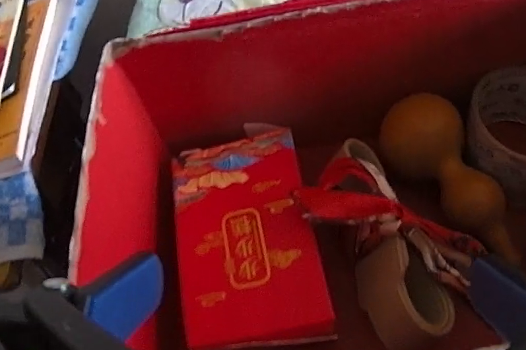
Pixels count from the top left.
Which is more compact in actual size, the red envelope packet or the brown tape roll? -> the brown tape roll
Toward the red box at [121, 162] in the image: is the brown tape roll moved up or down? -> up
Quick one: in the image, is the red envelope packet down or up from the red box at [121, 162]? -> down
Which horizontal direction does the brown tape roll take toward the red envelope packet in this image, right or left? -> left
